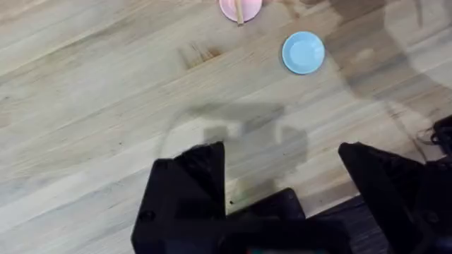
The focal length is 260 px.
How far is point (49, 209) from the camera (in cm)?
50.2
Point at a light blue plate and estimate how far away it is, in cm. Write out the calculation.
Pixel: (304, 48)
Edge pixels: (282, 52), (324, 52)
Span in pixels = 324 - 282 = 42 px
Actual span ≈ 8.0 cm
Depth = focal length * actual span / span in pixels = 260 * 8.0 / 42 = 49.5 cm
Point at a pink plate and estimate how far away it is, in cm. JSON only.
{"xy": [229, 10], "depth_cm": 48.3}
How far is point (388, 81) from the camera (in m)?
0.494
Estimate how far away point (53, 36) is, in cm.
48.9
